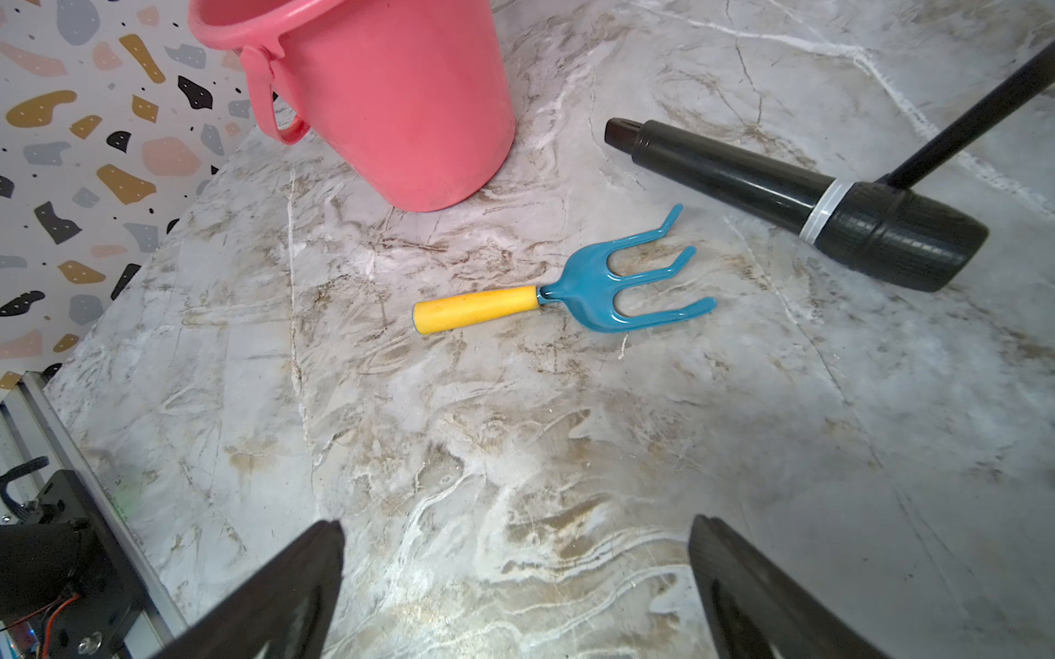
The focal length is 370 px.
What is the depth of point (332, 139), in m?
0.29
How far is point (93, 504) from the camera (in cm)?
34.6
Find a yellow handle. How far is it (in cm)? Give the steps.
Location: (463, 310)
Edges: (414, 320), (536, 298)
Size in pixels = sqrt((536 - 414)^2 + (320 - 298)^2) = 124 px
Physical size ≈ 9.8 cm
Distance from the camera = focal length * physical size / size in pixels = 370 * 9.8 / 124 = 29.2 cm
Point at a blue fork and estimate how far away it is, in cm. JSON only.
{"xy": [588, 284], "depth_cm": 27.2}
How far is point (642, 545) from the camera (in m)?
0.21
